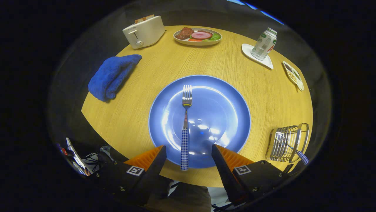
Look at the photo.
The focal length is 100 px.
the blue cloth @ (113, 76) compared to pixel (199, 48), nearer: The blue cloth @ (113, 76)
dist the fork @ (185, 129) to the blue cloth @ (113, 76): 25.0 cm
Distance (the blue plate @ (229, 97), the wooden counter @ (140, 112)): 20.7 cm
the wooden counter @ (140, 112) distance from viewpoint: 20.8 cm
